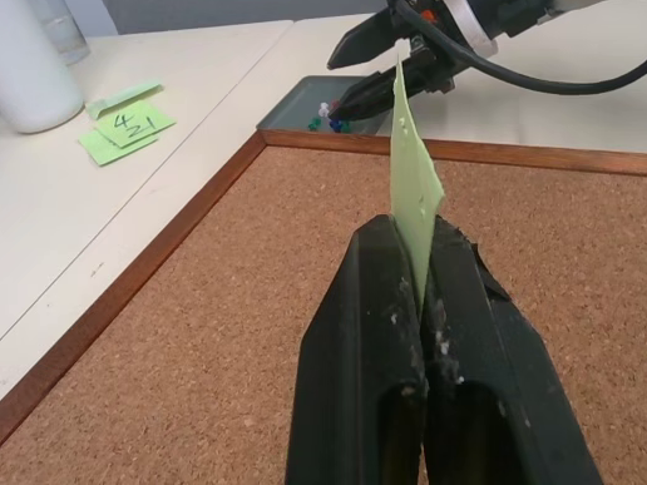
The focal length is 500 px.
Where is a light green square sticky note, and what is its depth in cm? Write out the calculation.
Position in the image: (137, 120)
Edges: (103, 135), (160, 110)
Span in the image = √((160 - 103)² + (135 - 110)²) = 62 px
Real span ≈ 5.4 cm
Distance from the camera = focal length · real span / span in the image = 500 · 5.4 / 62 = 43.5 cm
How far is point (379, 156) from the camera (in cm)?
31.1
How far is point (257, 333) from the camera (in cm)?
21.8
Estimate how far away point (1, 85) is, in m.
0.451
